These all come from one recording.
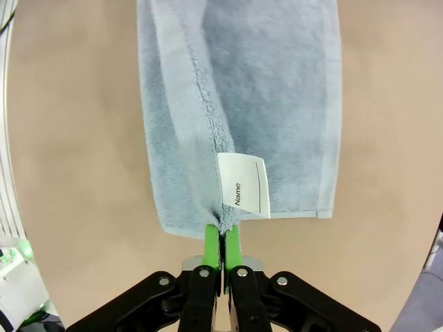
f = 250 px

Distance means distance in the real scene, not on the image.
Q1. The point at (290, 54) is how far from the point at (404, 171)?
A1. 0.190 m

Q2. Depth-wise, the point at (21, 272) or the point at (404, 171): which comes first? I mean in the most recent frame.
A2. The point at (404, 171)

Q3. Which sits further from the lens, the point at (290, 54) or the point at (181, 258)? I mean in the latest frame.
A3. The point at (181, 258)

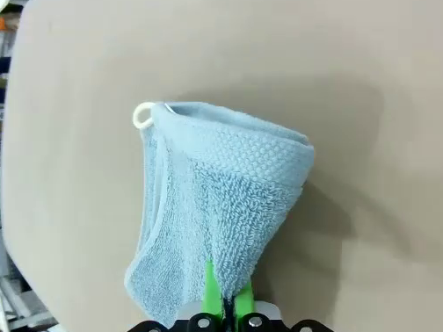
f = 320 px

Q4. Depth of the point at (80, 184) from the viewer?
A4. 0.364 m

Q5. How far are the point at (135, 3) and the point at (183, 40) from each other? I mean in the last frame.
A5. 0.097 m

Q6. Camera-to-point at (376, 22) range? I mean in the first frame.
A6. 0.198 m

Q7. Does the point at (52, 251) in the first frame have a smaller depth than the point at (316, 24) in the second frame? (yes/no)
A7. No

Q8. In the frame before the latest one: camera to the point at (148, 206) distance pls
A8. 0.252 m

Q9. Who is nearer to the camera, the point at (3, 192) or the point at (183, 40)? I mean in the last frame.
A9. The point at (183, 40)

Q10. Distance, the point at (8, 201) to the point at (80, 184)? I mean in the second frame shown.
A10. 0.401 m

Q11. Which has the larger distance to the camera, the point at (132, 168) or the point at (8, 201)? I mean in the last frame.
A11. The point at (8, 201)

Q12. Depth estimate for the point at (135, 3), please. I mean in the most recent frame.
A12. 0.294 m

